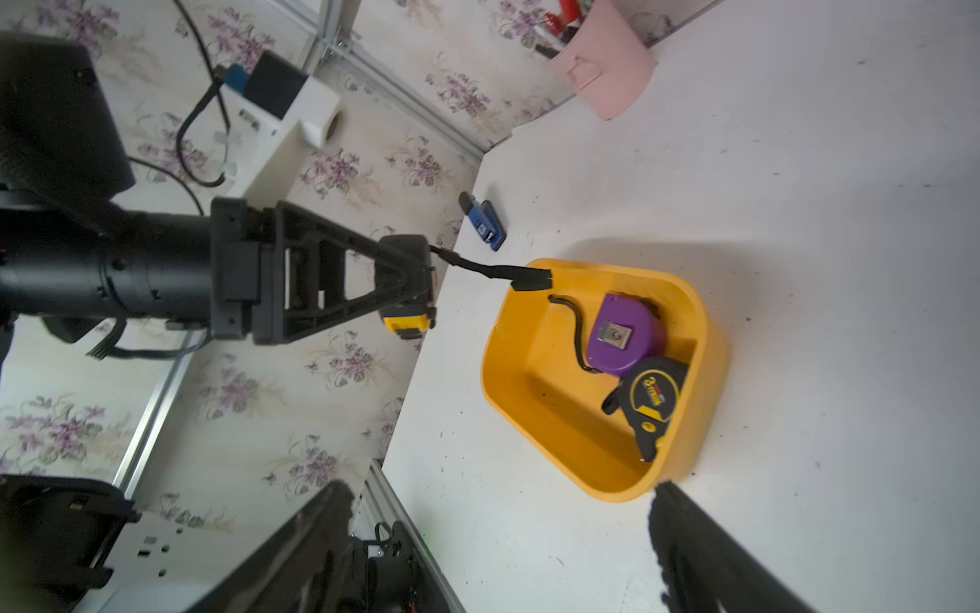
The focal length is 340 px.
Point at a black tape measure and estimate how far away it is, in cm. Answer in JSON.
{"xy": [644, 394], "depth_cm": 26.8}
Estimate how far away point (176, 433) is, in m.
0.580
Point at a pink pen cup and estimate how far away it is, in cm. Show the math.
Position in the image: (604, 65)
Edge pixels: (578, 31), (640, 94)
Apparent span = √((640 - 578)² + (94 - 31)²) = 88 px
Physical span ≈ 11.1 cm
Depth = focal length × physical span / apparent span = 340 × 11.1 / 88 = 42.9 cm
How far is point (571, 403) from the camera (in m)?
0.364
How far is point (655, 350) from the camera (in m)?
0.292
